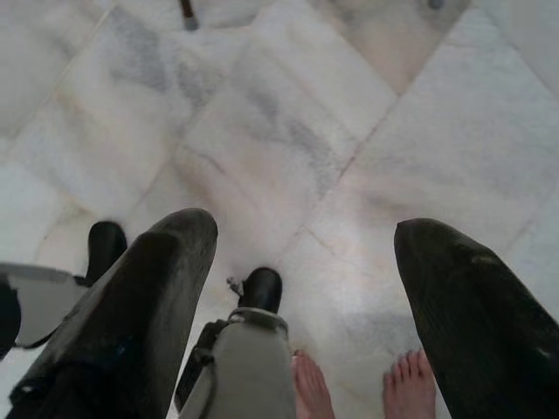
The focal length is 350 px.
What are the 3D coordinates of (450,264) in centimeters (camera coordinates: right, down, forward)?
(3.6, 1.3, 7.2)

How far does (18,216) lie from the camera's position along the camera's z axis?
0.640m

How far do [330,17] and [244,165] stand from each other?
312 millimetres

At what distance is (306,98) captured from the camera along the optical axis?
2.079 ft

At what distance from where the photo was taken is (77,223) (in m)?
0.635

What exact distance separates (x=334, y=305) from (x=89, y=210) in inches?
18.50

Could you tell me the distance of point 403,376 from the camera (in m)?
0.627

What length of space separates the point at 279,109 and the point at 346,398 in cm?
52.5

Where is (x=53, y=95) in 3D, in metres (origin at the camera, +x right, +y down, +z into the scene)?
(-0.416, -0.199, 0.657)

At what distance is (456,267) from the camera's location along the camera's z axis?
7.0 cm

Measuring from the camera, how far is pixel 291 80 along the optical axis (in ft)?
2.087

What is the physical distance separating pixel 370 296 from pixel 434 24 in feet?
1.637

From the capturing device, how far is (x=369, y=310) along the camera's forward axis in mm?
622

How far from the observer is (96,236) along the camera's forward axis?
602 millimetres

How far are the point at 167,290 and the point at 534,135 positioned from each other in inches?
29.05

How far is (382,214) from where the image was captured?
620mm

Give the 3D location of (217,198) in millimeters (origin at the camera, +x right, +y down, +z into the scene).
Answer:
(-106, -8, 631)

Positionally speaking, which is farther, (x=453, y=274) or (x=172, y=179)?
(x=172, y=179)

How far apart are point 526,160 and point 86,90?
80.2 centimetres
